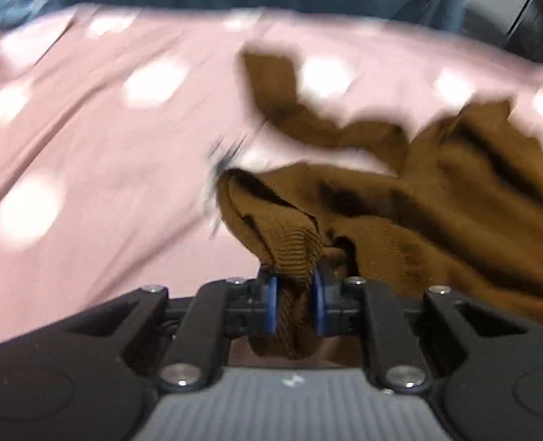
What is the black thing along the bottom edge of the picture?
It is the gripper that the camera is mounted on.

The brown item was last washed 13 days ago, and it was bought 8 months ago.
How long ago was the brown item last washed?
13 days ago

What depth would a depth sensor at the camera report for the spot at pixel (x=99, y=414)?
5.3 centimetres

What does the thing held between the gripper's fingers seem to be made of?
soft fabric

For this photo, is the spot at pixel (x=16, y=23) or the pink spotted bedsheet near (x=57, y=129) closer to the camera?
the pink spotted bedsheet near (x=57, y=129)

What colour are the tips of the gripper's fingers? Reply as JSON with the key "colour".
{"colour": "blue"}

